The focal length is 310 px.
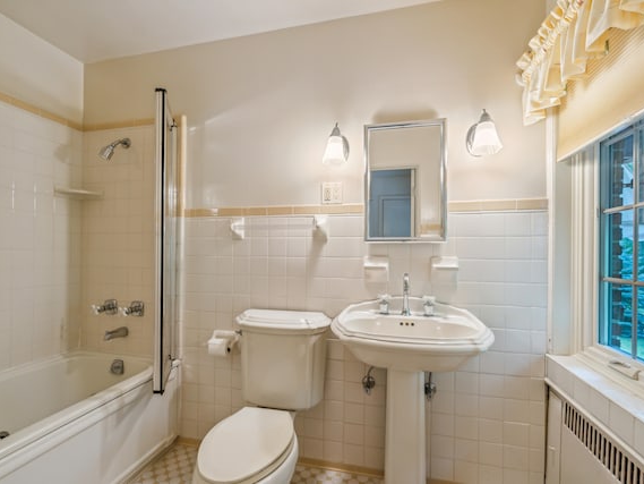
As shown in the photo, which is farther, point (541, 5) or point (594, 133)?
point (541, 5)

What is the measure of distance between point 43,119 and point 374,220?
6.51ft

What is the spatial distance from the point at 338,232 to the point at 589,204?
1.09 meters

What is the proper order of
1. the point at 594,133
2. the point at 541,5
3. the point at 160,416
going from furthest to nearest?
the point at 160,416 > the point at 541,5 > the point at 594,133

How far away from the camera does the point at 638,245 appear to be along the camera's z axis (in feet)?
3.58

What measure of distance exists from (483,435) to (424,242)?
943 mm

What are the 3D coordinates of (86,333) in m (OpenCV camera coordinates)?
(-1.50, 0.58, 2.00)

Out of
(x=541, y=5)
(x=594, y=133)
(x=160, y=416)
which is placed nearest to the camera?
(x=594, y=133)

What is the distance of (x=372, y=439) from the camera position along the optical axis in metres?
1.57

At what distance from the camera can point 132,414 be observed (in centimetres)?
153

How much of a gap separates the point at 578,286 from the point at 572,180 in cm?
46

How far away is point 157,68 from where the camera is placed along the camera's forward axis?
1.92 m

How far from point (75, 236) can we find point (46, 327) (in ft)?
1.82

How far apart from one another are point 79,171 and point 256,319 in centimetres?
158

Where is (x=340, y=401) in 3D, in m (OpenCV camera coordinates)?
(0.09, 0.82, 1.62)

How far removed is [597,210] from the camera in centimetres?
129

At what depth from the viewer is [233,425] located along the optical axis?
1297 millimetres

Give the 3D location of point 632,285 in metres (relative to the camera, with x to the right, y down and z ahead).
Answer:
(1.12, 0.16, 1.13)

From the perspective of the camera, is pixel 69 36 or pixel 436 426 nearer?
pixel 436 426

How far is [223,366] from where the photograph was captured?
1769 millimetres

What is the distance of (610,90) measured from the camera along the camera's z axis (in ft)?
3.31

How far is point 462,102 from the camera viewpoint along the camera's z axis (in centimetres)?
150
